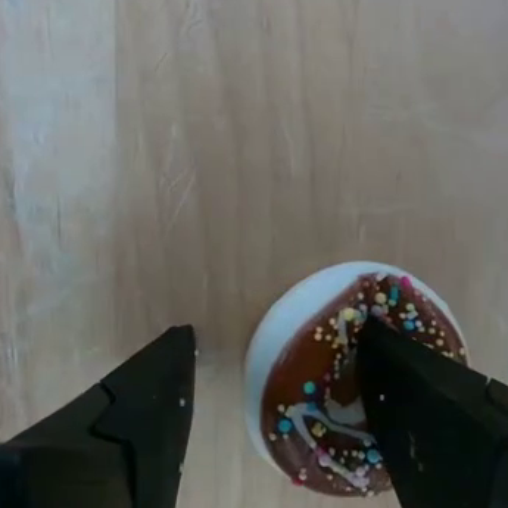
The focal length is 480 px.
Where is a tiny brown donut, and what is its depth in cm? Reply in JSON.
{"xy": [342, 387], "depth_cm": 9.6}
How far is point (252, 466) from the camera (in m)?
0.12
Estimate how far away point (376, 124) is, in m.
0.10
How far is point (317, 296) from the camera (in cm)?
9.7
